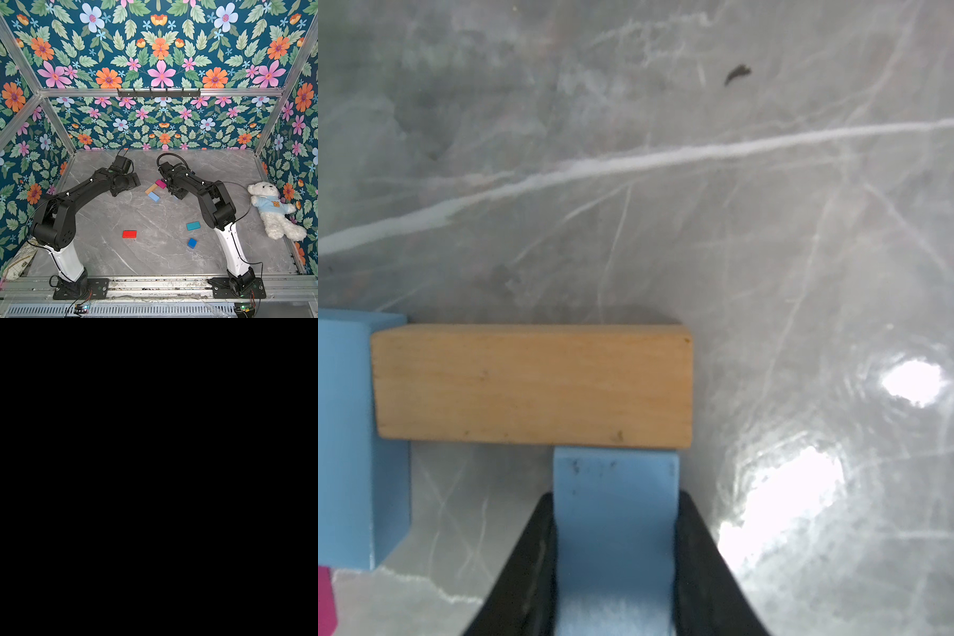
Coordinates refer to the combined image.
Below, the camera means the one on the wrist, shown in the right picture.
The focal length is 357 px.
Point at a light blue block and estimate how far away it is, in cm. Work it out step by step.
Pixel: (614, 472)
Opposite edges: (557, 541), (675, 541)
Size in the image = 675 - 557 = 118 px
Actual size: about 2.5 cm
Depth = focal length * actual size / size in the image = 357 * 2.5 / 118 = 7.6 cm
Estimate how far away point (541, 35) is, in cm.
8.1
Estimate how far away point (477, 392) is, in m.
0.07
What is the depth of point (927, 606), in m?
0.09
